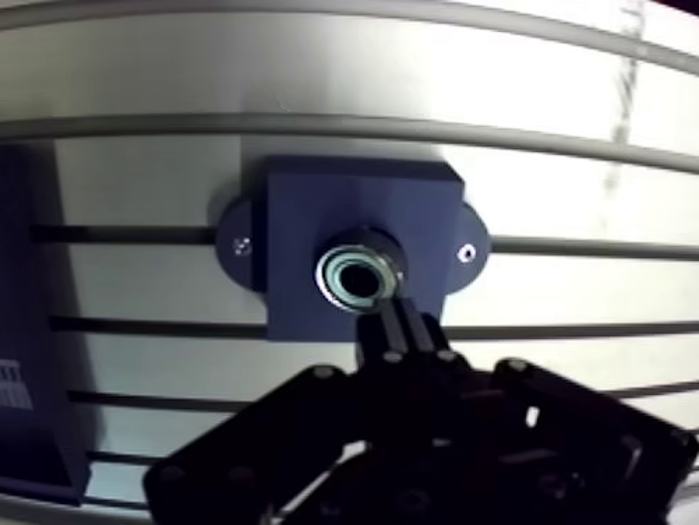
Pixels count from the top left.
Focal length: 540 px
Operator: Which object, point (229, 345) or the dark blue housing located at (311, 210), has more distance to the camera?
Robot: point (229, 345)
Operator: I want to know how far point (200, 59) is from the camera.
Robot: 19.1 cm
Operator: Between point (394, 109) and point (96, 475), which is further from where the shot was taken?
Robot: point (96, 475)
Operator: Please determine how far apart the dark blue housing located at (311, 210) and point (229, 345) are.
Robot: 9.3 cm
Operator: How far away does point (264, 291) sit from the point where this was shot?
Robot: 23.0 cm
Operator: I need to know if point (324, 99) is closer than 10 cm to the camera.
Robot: no
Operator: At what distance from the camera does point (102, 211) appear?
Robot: 21.5 cm
